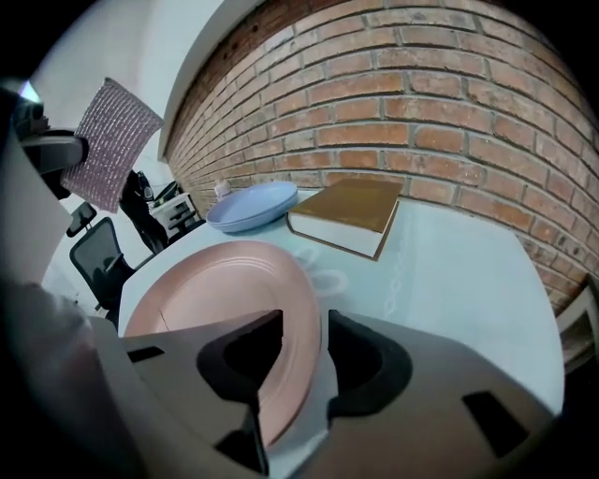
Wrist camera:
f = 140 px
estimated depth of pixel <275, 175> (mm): 510
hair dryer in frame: NO
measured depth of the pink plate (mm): 157
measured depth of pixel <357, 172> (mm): 334
